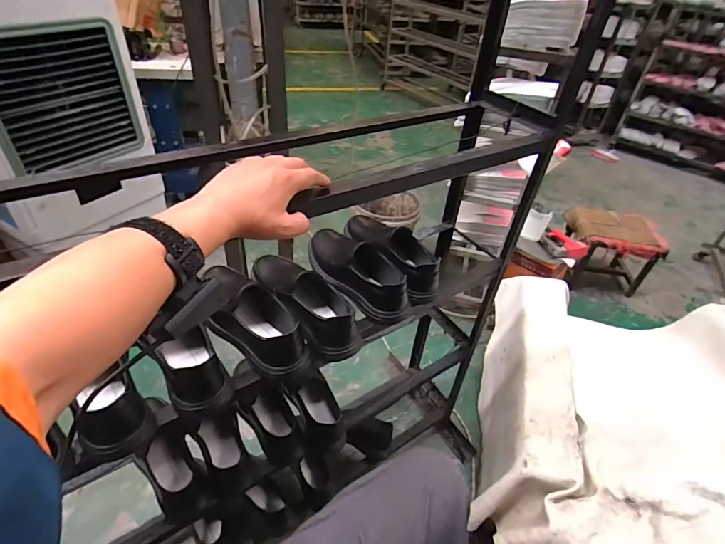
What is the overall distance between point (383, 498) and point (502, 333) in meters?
1.089

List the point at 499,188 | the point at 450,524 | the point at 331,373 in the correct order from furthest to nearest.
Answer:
the point at 331,373 > the point at 499,188 > the point at 450,524

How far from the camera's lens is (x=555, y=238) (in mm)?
1614

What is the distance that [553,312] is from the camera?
4.466 ft

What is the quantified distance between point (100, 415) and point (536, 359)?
1.039m

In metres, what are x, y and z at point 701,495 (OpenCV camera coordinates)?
(0.754, 0.497, 0.910)

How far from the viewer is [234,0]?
1.643 m

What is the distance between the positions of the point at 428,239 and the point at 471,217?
582 millimetres

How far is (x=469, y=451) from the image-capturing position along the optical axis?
1.289 meters

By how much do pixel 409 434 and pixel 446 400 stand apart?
0.591ft

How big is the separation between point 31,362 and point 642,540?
109.9 cm

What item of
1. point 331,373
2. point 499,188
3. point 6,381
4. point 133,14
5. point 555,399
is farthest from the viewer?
point 133,14

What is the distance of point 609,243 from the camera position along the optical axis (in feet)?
5.776

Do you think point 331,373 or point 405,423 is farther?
point 331,373

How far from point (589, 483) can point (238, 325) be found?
2.773ft

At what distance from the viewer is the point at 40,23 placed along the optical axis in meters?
1.357

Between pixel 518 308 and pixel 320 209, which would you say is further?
pixel 518 308

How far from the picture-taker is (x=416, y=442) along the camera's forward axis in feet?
4.409

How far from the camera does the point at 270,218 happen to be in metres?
0.430

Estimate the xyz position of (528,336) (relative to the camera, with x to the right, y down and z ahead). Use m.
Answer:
(0.506, 0.196, 1.245)

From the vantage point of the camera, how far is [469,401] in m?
1.461

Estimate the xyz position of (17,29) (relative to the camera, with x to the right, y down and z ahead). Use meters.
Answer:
(-1.104, -0.776, 1.311)
